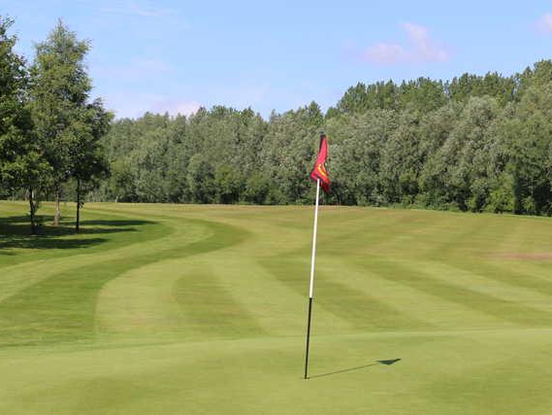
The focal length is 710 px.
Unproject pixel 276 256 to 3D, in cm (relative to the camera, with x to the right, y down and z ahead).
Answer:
(0, 312, 4550)

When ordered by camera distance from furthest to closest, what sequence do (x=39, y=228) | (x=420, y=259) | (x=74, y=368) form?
(x=39, y=228), (x=420, y=259), (x=74, y=368)

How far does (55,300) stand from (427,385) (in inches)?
713

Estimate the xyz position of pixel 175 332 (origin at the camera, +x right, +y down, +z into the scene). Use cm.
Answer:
(-303, 376, 2133)

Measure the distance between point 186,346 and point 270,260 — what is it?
24743 millimetres

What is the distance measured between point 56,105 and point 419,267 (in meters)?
36.2

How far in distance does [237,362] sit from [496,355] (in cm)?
527

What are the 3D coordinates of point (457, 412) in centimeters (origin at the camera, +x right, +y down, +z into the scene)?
(268, 303, 1044)

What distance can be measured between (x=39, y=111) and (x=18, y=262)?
2331cm

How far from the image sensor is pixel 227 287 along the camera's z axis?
99.0ft

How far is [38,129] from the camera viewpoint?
194ft

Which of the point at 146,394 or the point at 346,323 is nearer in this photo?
the point at 146,394

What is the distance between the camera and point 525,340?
16138mm

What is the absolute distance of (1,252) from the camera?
1827 inches

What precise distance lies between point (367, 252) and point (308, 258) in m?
6.45

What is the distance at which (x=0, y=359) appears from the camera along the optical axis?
15.7 metres

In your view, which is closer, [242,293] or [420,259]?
[242,293]

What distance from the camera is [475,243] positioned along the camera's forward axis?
55560mm

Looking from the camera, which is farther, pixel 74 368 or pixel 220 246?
pixel 220 246

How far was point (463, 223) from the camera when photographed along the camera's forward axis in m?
76.7

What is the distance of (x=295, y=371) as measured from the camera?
1314 centimetres

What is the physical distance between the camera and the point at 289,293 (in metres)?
28.8

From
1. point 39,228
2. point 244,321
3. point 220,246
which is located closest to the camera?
point 244,321
